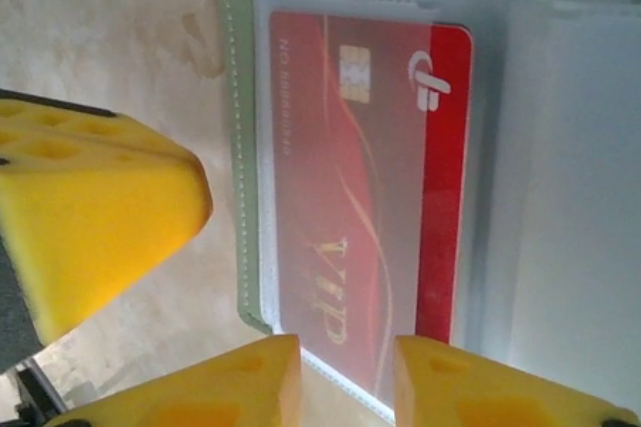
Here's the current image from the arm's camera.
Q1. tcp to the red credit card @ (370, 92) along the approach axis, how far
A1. about 0.035m

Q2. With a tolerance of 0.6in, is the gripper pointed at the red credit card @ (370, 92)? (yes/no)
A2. no

